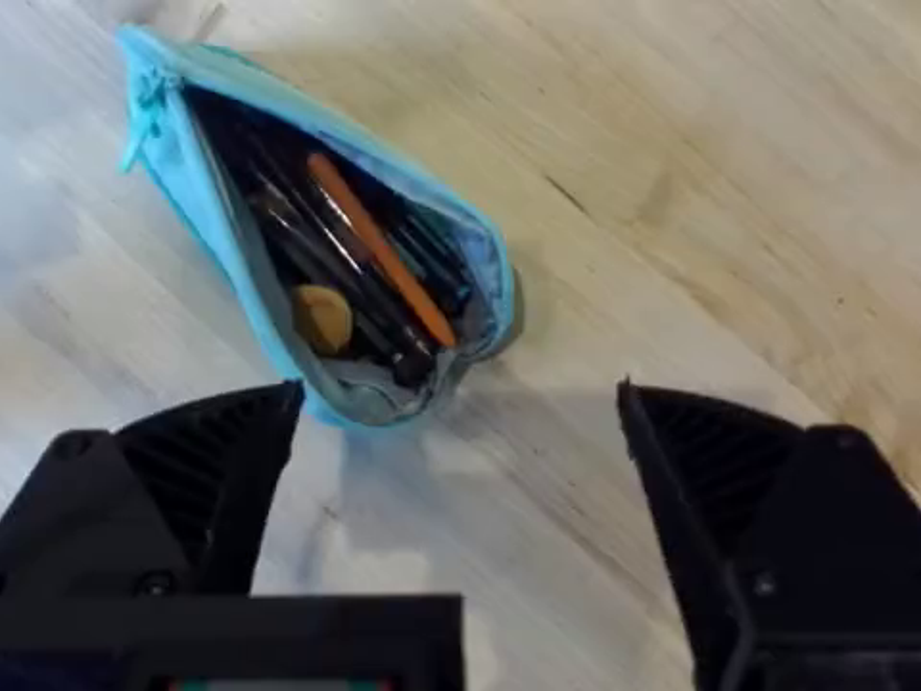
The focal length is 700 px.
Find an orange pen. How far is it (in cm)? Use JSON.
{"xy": [365, 229], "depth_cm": 33.9}
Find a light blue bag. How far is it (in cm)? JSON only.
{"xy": [357, 400], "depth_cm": 30.8}
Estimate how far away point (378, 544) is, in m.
0.369
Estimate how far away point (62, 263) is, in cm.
38.6
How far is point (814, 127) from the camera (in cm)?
37.7
